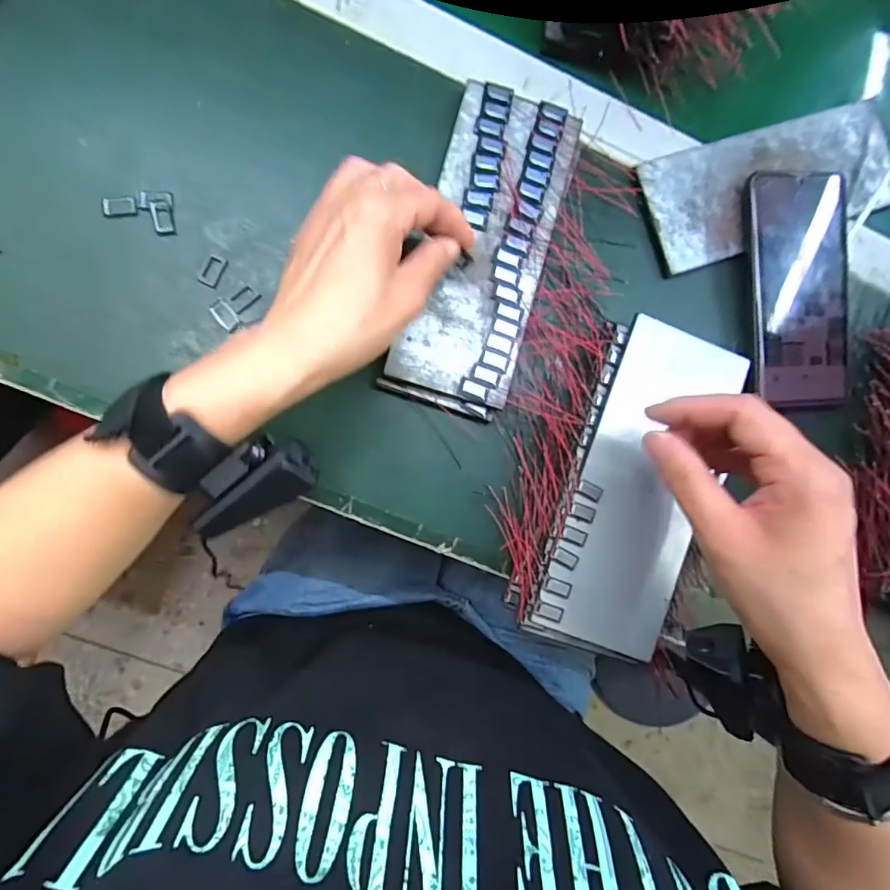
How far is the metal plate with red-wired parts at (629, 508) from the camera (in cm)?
31.8
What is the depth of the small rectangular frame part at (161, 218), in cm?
32.0
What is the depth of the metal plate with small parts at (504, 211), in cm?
33.3
